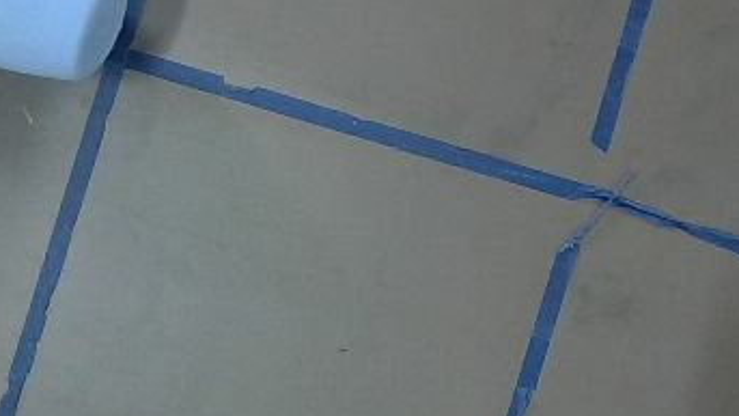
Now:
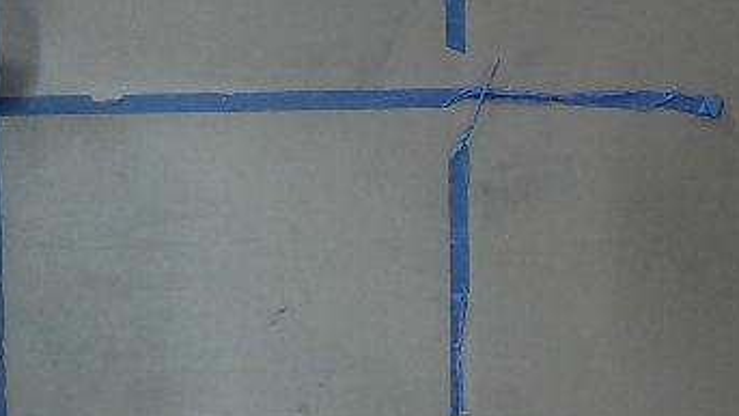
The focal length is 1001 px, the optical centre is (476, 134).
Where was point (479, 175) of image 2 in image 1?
[582, 277]
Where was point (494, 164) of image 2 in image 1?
[600, 272]
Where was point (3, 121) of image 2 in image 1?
[127, 74]
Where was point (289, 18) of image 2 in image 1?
[445, 64]
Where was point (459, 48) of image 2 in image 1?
[602, 146]
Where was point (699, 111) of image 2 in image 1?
out of view
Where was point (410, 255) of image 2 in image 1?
[489, 335]
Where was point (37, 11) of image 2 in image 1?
out of view
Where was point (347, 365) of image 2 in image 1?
out of view
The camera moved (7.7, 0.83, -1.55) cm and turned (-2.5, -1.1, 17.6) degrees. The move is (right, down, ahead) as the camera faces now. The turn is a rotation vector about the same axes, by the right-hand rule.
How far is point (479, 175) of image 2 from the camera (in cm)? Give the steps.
Match in image 1: (582, 277)
Lens distortion: small
With the camera's turn undone = (582, 277) rotated by (2.5, 1.1, -17.6) degrees = (632, 192)
Shift in x = 632 − 479 = 153 px
Pixels from centre = 632 − 476 = 156 px
Depth = (focal length × move right − pixels from centre × move ahead) ÷ shift = (1001 × 7.7 − 156 × (-1.55)) ÷ 153 = (7707.7 − (-241.8)) ÷ 153 = 7949.5 ÷ 153 = 52.0 cm
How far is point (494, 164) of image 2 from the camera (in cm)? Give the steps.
Match in image 1: (600, 272)
Lens distortion: small
With the camera's turn undone = (600, 272) rotated by (2.5, 1.1, -17.6) degrees = (648, 182)
Shift in x = 648 − 494 = 154 px
Pixels from centre = 648 − 476 = 172 px
Depth = (focal length × move right − pixels from centre × move ahead) ÷ shift = (1001 × 7.7 − 172 × (-1.55)) ÷ 154 = (7707.7 − (-266.6)) ÷ 154 = 7974.3 ÷ 154 = 51.8 cm
